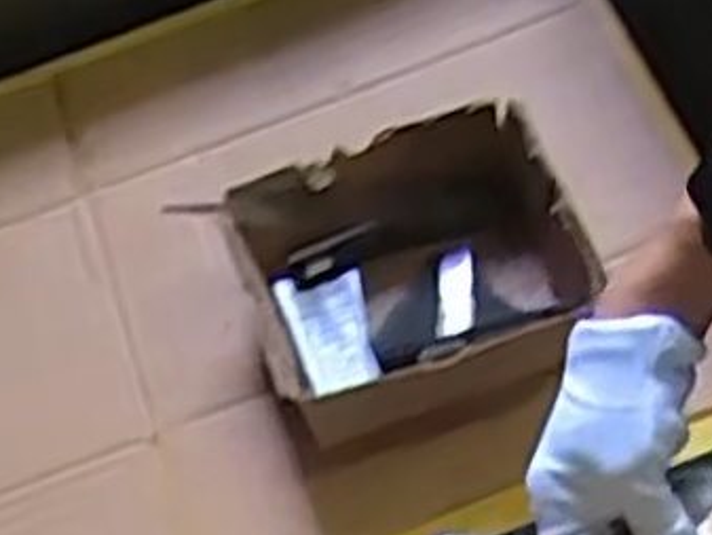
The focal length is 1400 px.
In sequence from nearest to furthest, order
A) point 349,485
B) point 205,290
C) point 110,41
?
point 349,485
point 205,290
point 110,41

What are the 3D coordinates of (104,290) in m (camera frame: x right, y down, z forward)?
(-0.177, 0.016, 0.987)

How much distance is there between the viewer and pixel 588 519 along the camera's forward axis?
60.8 cm

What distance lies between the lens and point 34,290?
99.4 cm

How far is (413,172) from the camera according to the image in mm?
914

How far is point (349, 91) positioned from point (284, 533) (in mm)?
342

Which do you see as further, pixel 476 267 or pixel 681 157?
pixel 681 157

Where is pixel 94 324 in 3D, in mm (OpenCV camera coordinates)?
(-182, 40, 974)

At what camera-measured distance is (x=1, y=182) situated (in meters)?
1.038

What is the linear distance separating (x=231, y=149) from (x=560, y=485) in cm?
49.3

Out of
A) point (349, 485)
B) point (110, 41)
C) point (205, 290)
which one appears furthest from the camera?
point (110, 41)

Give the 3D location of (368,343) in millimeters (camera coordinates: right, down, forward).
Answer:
(8, 49, 902)

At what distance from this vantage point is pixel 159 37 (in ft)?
3.610

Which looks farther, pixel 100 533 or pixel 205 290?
pixel 205 290

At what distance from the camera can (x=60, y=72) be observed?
3.570 ft

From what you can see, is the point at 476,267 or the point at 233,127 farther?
the point at 233,127

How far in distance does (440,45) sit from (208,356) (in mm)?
291

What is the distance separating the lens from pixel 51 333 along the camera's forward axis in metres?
0.973

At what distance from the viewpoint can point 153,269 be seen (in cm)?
99.0

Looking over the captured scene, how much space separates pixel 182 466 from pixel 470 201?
25.7cm

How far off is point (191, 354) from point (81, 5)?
11.87 inches

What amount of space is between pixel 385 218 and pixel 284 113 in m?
0.149

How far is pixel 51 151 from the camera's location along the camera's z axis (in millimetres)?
1049
